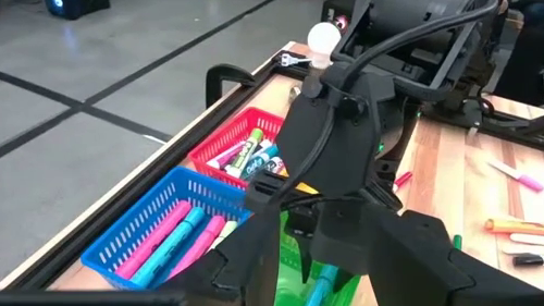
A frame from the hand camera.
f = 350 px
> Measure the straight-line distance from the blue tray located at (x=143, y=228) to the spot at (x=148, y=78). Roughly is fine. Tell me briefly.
~2.3 m
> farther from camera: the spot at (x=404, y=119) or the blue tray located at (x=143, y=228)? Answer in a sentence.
The blue tray located at (x=143, y=228) is further away.
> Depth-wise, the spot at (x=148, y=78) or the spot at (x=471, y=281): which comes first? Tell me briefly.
the spot at (x=471, y=281)
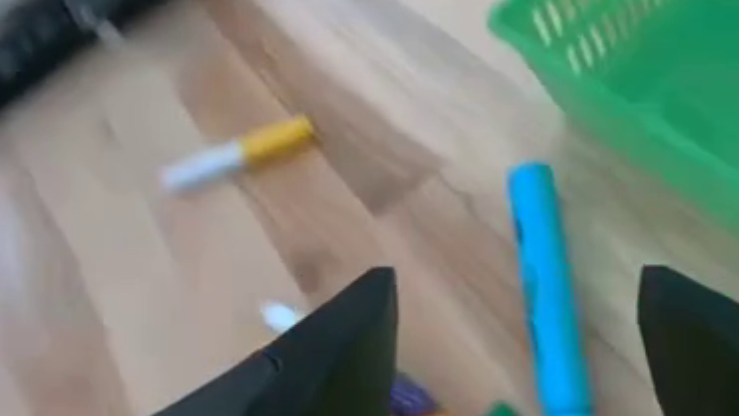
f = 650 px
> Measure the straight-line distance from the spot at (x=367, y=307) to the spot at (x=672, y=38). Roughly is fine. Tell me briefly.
~0.2 m
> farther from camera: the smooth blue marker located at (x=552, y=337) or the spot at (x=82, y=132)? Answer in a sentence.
The spot at (x=82, y=132) is further away.
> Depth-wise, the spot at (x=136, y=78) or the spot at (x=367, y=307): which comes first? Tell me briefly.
the spot at (x=367, y=307)
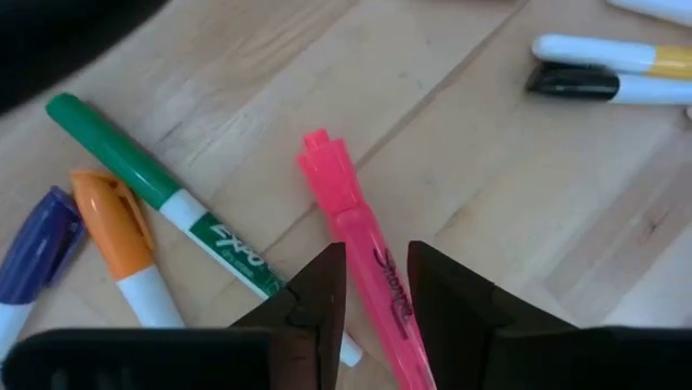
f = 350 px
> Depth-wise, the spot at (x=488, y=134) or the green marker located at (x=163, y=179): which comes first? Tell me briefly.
the green marker located at (x=163, y=179)
